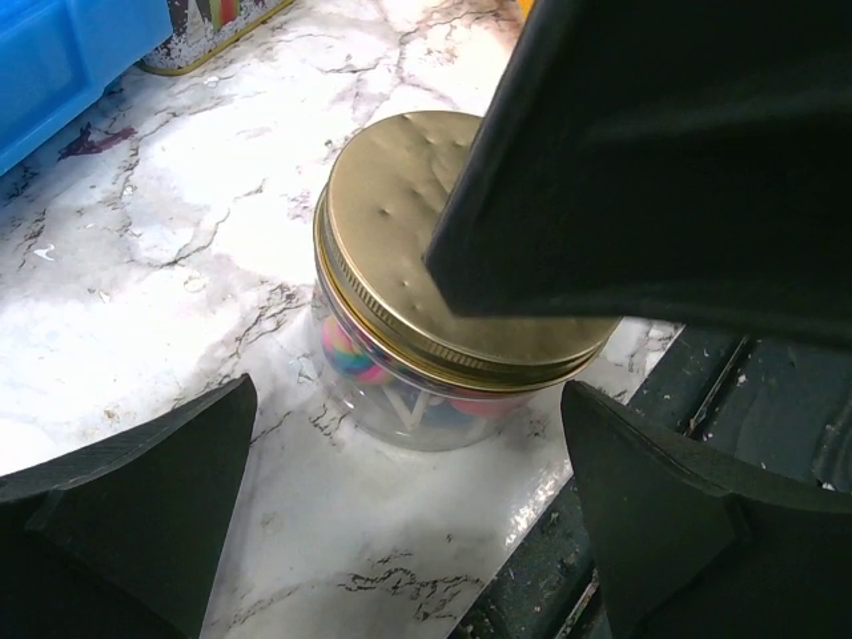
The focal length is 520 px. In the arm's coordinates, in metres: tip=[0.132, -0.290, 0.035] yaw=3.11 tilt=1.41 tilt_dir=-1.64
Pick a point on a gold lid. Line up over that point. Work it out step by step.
Gold lid: at (394, 173)
Where the gripper would land: (390, 423)
Offset right in the picture ≈ -0.013 m
Offset up in the picture ≈ 0.041 m
Picture right, in the arm's axes = (cos(yaw), sin(yaw)) = (cos(3.11), sin(3.11)) = (-1.000, 0.032)
Picture up, in the arm's axes = (-sin(yaw), cos(yaw)) = (-0.032, -1.000)
Move = offset right · picture right + offset up · picture up = -0.013 · (-1.000, 0.032) + 0.041 · (-0.032, -1.000) = (0.012, -0.041) m
Goal = tip + move = (0.132, -0.290) + (0.012, -0.041) = (0.144, -0.331) m
Distance to move = √(0.012² + (-0.041)²) = 0.043 m
Already lined up (within 0.02 m)? 0.043 ≥ 0.02, so no
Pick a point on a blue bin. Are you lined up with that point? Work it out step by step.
Blue bin: at (63, 47)
Where the gripper would land: (390, 423)
Offset right in the picture ≈ -0.113 m
Offset up in the picture ≈ 0.093 m
Picture right, in the arm's axes = (cos(yaw), sin(yaw)) = (cos(3.11), sin(3.11)) = (-1.000, 0.032)
Picture up, in the arm's axes = (-sin(yaw), cos(yaw)) = (-0.032, -1.000)
Move = offset right · picture right + offset up · picture up = -0.113 · (-1.000, 0.032) + 0.093 · (-0.032, -1.000) = (0.110, -0.097) m
Goal = tip + move = (0.132, -0.290) + (0.110, -0.097) = (0.242, -0.387) m
Distance to move = √(0.110² + (-0.097)²) = 0.147 m
Lined up (within 0.02 m)? 0.147 ≥ 0.02, so no
